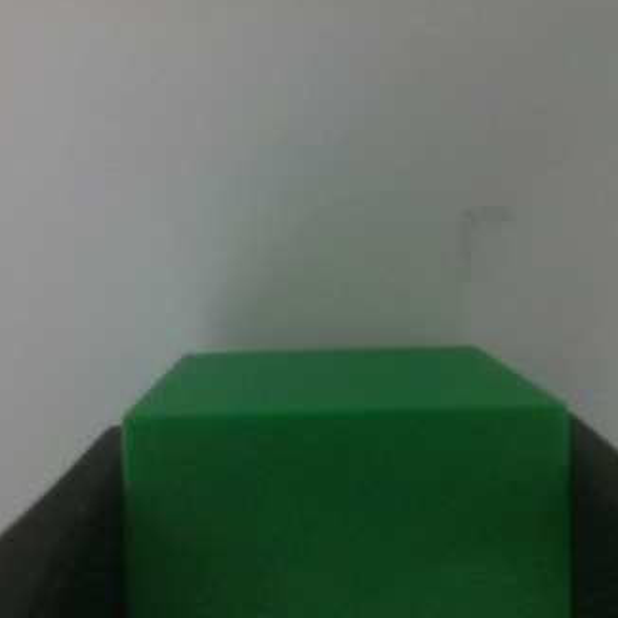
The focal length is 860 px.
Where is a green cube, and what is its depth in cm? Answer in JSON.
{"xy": [346, 475], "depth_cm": 10.2}
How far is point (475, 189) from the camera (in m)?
0.166
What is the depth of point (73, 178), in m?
0.163
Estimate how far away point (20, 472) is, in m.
0.163
